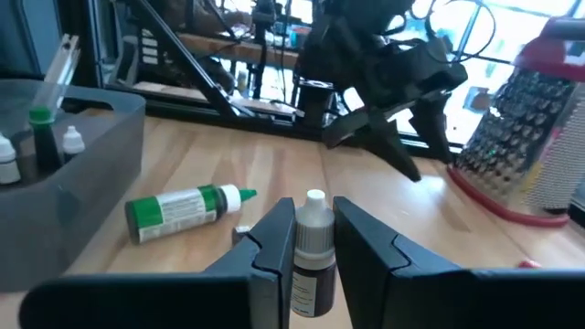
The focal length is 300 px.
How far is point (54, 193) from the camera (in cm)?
17.4
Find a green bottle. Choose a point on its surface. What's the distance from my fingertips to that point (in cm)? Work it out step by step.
Where the fingertips would meet: at (319, 212), depth ~ 10.9 cm
Green bottle: at (161, 215), depth ~ 24.1 cm
Forward = object depth - fingertip depth = 24.1 - 10.9 = 13.2 cm
Right of the fingertips ~ -11.6 cm
Down from the fingertips ~ 2.5 cm
Straight-line distance = sqrt(forward**2 + right**2 + down**2) = sqrt(13.2**2 + (-11.6)**2 + 2.5**2) = 17.7 cm
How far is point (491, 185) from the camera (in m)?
0.400
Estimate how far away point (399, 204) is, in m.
0.371
